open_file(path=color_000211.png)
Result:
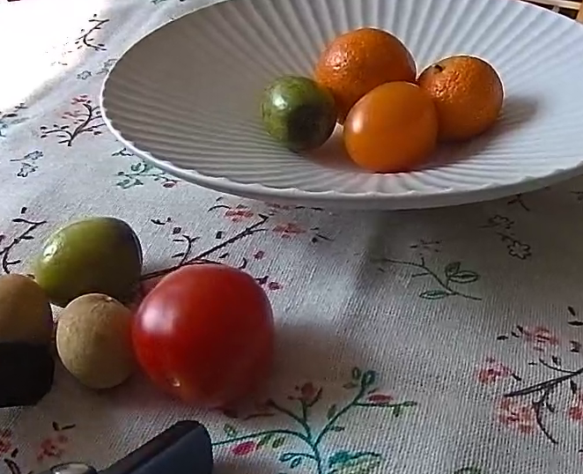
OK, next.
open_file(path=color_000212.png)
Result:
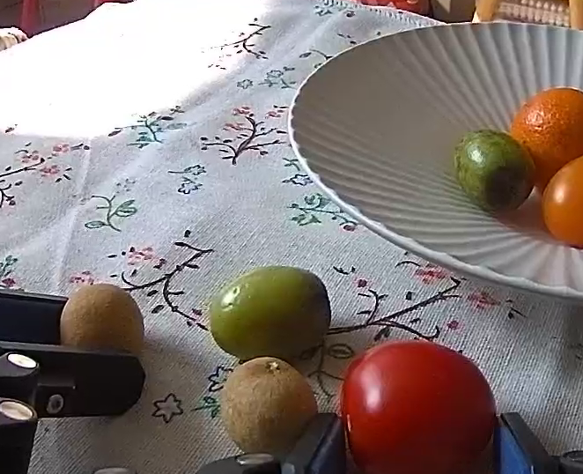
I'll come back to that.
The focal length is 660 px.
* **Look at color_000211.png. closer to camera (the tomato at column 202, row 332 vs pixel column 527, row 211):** the tomato at column 202, row 332
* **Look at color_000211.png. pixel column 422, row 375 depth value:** 16.5 cm
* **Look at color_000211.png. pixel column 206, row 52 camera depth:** 28.8 cm
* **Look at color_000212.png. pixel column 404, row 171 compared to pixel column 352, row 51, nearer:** pixel column 404, row 171
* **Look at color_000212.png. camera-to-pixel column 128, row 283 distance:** 21.9 cm
